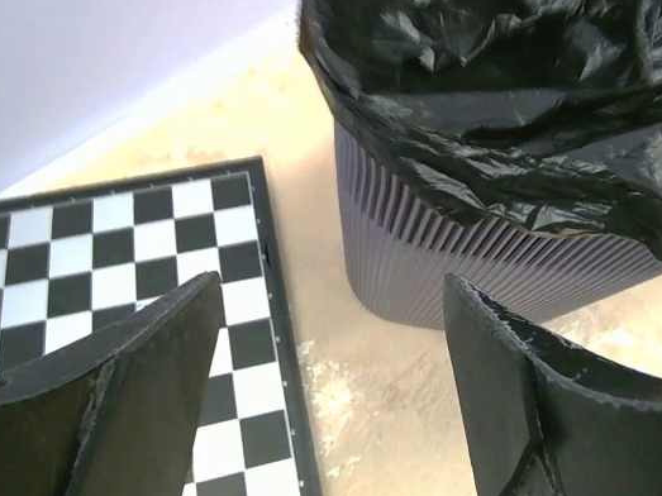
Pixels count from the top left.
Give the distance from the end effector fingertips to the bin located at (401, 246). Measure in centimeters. 11.6
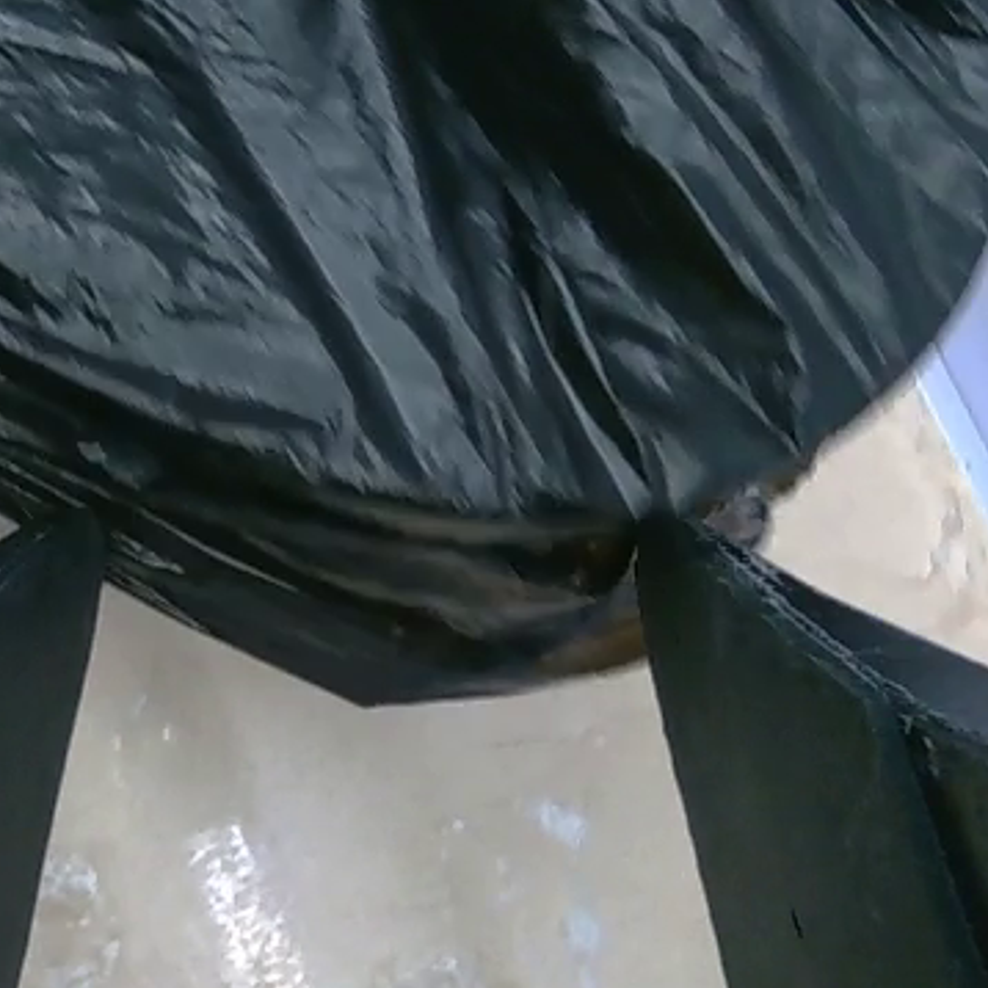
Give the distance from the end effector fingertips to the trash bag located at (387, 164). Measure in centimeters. 5.0
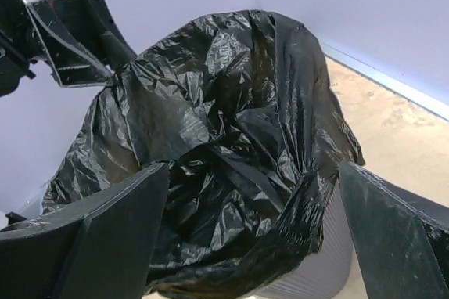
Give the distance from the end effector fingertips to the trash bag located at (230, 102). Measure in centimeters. 14.4
